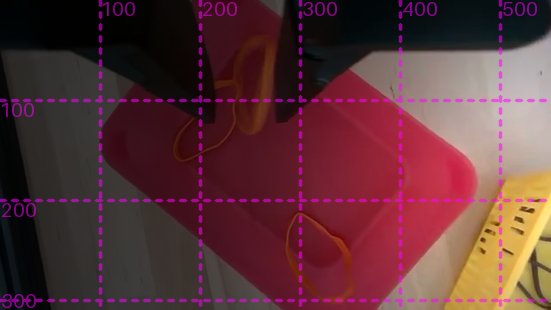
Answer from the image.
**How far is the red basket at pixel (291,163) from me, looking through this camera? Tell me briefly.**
0.218 m from the camera.

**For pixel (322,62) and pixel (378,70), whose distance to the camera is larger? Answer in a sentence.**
Pixel (378,70) sits farther back.

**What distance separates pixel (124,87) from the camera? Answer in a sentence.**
It's about 0.232 m away.

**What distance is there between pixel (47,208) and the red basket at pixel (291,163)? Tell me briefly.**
Just about 0.216 m.

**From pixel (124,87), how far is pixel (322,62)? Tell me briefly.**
Approximately 0.221 m.

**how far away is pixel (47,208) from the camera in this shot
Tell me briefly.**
Close to 0.241 m.

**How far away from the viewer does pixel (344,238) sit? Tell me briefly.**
0.214 m, roughly.

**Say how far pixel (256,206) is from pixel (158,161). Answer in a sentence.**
It's about 0.080 m.

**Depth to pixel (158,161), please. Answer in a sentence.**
I'd say 0.204 m.

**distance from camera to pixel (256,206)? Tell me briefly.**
0.222 m.

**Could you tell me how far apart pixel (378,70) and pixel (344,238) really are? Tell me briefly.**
About 0.131 m, straight-line.

